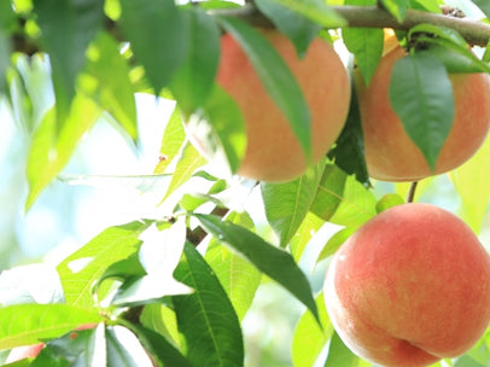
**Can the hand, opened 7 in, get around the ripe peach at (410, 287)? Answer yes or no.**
Yes

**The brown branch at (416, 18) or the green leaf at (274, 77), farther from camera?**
The brown branch

